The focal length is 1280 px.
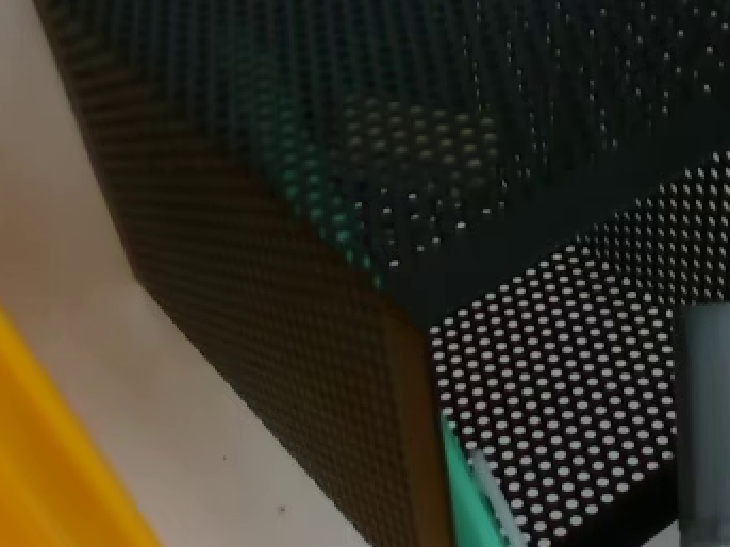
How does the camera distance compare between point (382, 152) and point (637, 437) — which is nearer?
point (382, 152)

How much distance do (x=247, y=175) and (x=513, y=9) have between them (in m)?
0.05

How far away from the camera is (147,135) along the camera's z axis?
0.633 ft

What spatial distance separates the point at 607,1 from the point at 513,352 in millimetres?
69

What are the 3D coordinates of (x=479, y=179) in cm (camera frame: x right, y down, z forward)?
(1.4, -1.1, 15.4)

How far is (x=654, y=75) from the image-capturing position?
0.16 metres

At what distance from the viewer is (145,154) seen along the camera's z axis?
199mm

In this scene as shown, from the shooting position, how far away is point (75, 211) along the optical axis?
0.781 ft

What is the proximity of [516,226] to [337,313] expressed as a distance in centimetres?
2.6

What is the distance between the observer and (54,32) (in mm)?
210

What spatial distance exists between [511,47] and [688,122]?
0.092 feet

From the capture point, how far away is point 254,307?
0.19 m

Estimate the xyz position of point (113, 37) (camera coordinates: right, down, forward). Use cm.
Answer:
(-3.6, -3.4, 19.0)

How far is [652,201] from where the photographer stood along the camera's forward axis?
212 mm

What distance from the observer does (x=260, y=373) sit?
0.679 ft

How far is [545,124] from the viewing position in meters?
0.16

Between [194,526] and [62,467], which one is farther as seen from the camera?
[194,526]

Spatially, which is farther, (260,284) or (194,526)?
(194,526)

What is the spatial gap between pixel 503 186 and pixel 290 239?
0.03 meters

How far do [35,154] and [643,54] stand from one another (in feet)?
0.36

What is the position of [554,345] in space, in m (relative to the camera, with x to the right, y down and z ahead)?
(0.033, 0.013, 0.223)

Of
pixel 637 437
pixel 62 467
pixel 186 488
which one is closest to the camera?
pixel 62 467

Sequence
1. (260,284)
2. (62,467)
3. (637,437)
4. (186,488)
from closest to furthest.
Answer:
(62,467), (260,284), (637,437), (186,488)
